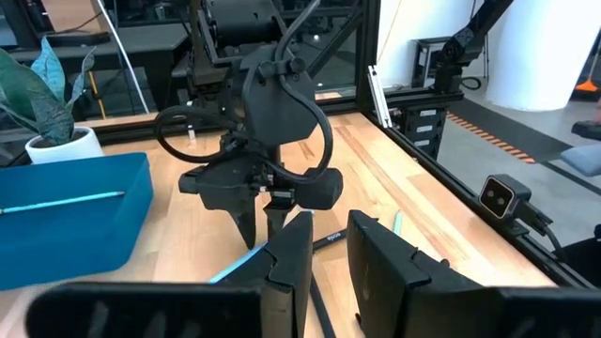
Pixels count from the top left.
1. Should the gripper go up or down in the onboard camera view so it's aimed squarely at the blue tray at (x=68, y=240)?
down
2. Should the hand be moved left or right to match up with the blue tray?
left
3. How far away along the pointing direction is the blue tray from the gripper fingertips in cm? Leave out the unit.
17.6
